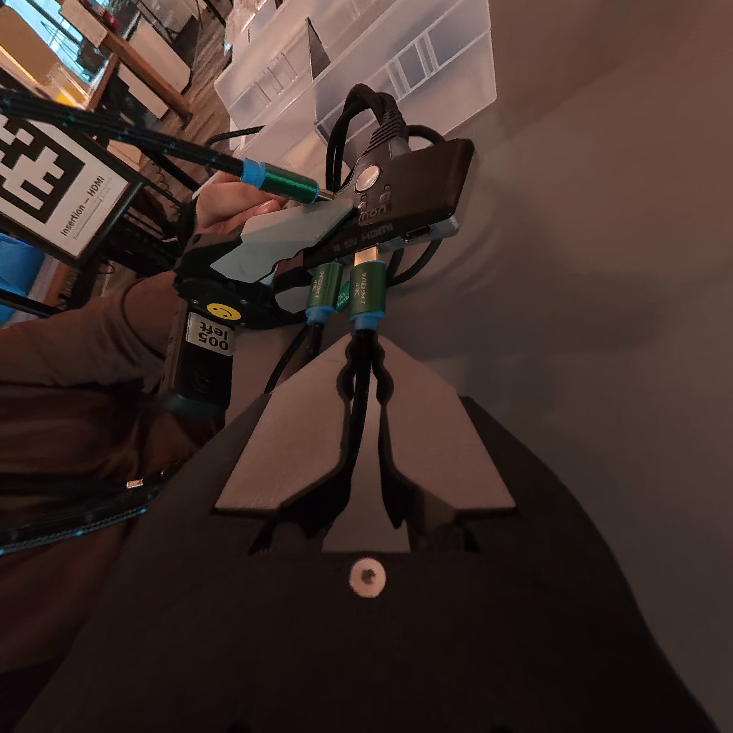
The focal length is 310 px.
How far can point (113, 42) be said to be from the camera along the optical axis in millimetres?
3347

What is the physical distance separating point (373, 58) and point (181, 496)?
0.968ft

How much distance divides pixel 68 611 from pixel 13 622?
0.036 m

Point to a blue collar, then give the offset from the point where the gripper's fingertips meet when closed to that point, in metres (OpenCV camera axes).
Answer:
(368, 322), offset (0.001, -0.007, -0.011)

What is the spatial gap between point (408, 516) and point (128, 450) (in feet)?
1.417

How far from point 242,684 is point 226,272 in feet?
0.663

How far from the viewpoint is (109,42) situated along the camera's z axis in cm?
334.5

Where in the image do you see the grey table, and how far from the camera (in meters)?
(594, 357), 0.167 meters

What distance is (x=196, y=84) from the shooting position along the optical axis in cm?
434.5

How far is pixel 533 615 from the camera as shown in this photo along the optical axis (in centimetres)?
4.6

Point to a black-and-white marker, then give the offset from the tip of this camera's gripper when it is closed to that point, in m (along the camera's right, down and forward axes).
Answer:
(59, 178), offset (-0.600, -0.354, 0.450)

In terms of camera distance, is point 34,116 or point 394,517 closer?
point 34,116

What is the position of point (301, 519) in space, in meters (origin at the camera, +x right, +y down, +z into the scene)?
(-0.014, 0.033, 0.066)

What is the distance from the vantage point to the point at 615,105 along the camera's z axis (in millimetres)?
204

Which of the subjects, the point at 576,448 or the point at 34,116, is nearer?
the point at 34,116

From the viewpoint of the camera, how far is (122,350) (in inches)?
15.84

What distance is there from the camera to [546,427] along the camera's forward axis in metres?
0.169

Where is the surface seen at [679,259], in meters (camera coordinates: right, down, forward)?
(0.163, -0.056, 0.160)

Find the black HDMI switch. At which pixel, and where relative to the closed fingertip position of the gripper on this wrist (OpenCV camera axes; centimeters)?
[416, 186], offset (2.2, -6.3, -2.1)

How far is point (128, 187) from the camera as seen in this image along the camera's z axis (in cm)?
64.1

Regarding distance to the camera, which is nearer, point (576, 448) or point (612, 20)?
point (576, 448)
